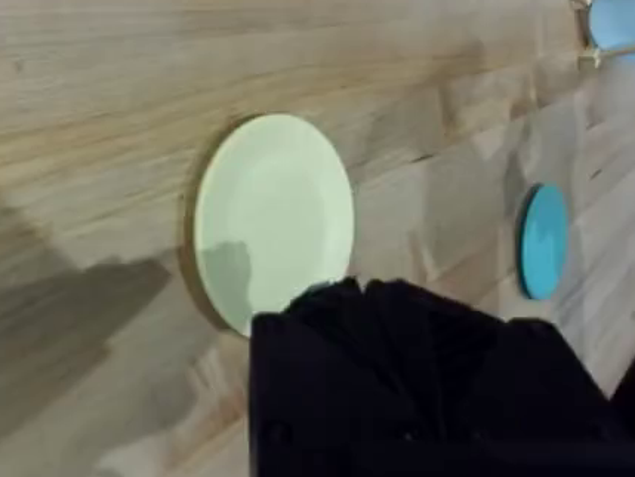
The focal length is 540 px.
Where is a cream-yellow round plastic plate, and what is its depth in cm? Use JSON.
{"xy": [274, 215], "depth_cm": 27.8}
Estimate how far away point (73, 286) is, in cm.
21.0
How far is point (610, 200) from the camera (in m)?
0.702
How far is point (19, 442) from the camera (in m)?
0.199
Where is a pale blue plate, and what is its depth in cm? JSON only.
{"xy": [543, 228], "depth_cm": 53.1}
